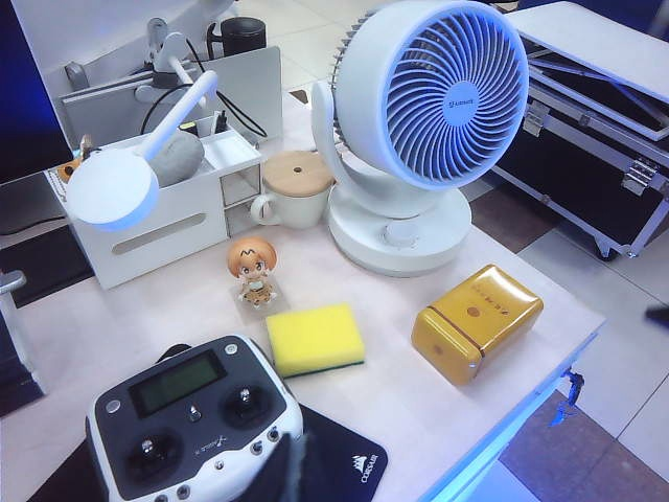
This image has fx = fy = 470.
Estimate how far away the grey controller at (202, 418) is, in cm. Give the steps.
Real span ≈ 19.8 cm
Edges: (87, 418), (302, 418)
Span in the image = 302 − 87 = 215 px
Depth = focal length × real span / span in the image = 470 × 19.8 / 215 = 43.3 cm
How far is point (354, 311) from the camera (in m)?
0.61
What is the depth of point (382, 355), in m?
0.56
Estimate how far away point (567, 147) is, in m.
1.74
